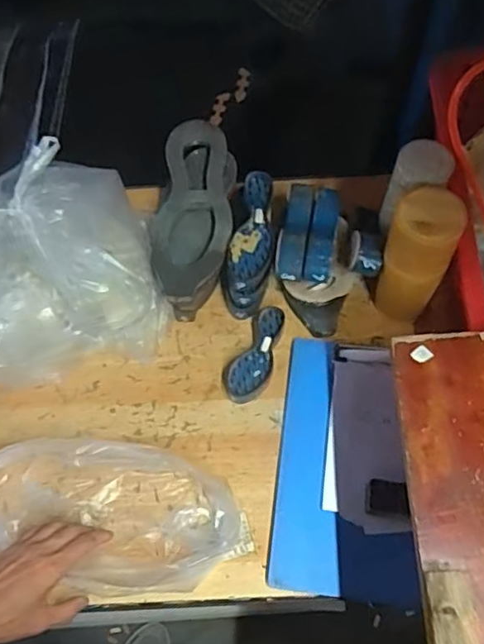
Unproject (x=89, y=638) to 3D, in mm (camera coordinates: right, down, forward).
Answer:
(-341, 711, 1245)

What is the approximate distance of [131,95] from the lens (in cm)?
182.4

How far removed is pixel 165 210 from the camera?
791 mm

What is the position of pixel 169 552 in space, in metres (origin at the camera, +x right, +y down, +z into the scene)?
(-0.086, 0.273, 0.662)

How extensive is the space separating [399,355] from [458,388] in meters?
0.062

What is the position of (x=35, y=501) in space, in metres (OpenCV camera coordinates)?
(-0.258, 0.224, 0.703)

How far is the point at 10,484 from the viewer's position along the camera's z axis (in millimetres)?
709

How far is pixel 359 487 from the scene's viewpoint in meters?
0.682

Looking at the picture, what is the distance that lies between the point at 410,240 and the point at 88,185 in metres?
0.391

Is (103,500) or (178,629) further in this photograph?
(178,629)

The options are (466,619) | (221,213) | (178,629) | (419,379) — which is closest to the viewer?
(466,619)

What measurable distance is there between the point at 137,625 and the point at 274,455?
31.14 inches

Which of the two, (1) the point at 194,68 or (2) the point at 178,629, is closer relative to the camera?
(2) the point at 178,629

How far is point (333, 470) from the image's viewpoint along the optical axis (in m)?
0.696

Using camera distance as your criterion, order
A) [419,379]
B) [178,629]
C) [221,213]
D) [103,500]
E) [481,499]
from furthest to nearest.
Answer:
[178,629] > [221,213] > [103,500] > [419,379] > [481,499]

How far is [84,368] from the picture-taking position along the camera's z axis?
2.540ft

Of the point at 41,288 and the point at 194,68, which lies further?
the point at 194,68

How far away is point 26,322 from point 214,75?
1.284 metres

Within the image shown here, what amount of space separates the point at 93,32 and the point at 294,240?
132.8 cm

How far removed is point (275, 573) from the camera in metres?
0.644

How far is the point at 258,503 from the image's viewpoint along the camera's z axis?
690mm

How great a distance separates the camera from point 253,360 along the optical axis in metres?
0.751

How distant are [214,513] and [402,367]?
11.35 inches
